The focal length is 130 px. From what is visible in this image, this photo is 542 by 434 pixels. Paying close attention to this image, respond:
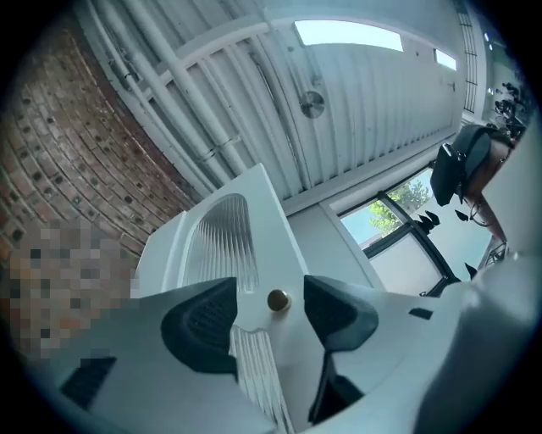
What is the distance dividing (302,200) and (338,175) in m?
0.710

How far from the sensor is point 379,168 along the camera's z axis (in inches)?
61.06

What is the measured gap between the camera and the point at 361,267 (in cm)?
109.3

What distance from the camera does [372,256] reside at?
1.324 m

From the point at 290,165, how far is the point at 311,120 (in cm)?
59.9

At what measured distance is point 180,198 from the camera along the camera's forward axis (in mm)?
853

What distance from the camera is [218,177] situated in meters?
1.018

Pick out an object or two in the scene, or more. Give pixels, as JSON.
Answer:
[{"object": "knob", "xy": [277, 299]}, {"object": "ribbed-glass door", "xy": [222, 242]}]

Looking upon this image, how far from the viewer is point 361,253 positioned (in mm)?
1175

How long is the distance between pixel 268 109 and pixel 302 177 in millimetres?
976

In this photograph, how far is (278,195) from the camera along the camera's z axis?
1872 millimetres

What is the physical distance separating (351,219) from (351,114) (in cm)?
145.5

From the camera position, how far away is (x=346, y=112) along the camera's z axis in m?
1.169

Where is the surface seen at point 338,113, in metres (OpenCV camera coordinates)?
(0.785, -1.197, 1.173)

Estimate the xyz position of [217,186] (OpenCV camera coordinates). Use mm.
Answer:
(-503, -264, 1116)

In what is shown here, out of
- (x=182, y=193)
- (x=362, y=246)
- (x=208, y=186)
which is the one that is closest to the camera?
(x=182, y=193)

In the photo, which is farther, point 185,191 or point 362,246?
point 362,246

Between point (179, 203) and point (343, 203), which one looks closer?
point (179, 203)
